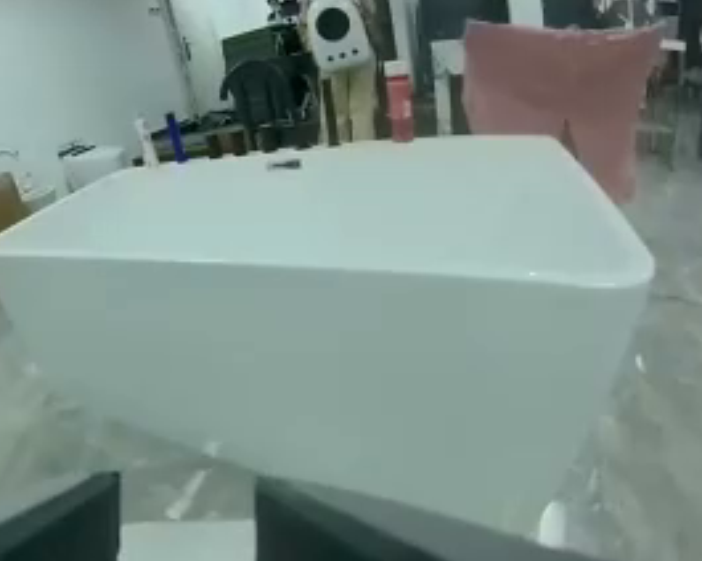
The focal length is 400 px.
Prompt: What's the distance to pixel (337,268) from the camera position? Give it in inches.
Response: That's 20.5 inches.

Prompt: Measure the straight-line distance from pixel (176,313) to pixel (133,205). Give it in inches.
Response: Somewhere around 17.0 inches.

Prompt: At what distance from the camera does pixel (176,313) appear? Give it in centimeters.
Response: 63.5 centimeters, roughly.

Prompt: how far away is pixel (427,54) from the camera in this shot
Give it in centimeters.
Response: Its depth is about 291.5 centimeters.

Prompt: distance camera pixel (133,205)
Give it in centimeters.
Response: Roughly 88.9 centimeters from the viewpoint.

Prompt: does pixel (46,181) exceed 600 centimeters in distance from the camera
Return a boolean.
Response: False

